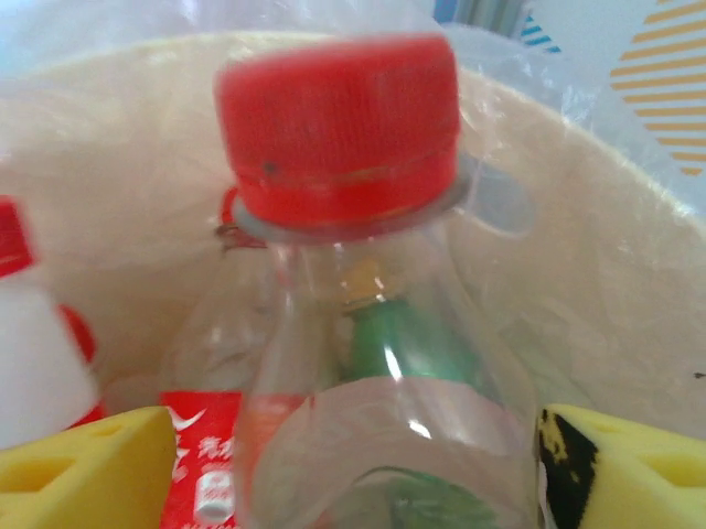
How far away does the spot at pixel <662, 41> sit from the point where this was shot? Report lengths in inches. Approximately 9.8 in.
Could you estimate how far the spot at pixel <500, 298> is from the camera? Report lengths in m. I'd estimate 0.177 m.
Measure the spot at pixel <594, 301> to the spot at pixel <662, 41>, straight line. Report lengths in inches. Looks like 8.2 in.
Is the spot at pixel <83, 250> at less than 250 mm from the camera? yes
